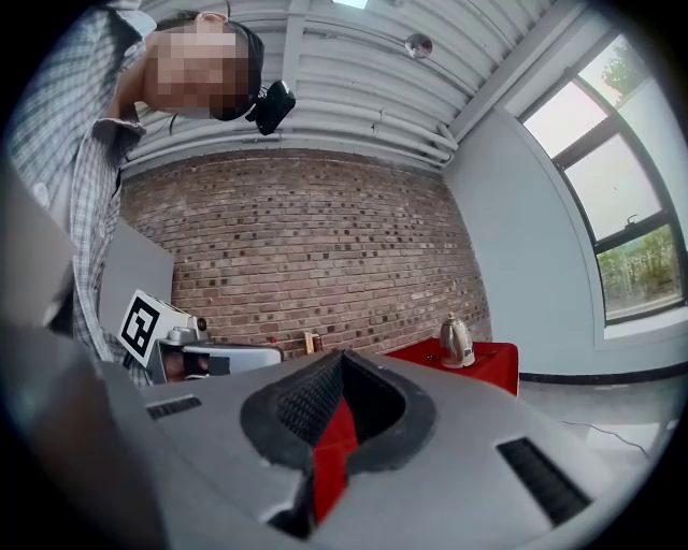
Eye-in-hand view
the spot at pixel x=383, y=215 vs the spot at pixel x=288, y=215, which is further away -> spot at pixel x=383, y=215
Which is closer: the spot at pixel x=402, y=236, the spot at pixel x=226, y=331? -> spot at pixel x=226, y=331
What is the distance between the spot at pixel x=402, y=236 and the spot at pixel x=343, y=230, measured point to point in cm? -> 50
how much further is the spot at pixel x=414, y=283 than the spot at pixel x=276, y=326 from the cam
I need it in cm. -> 32
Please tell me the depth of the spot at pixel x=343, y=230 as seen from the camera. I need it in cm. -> 114
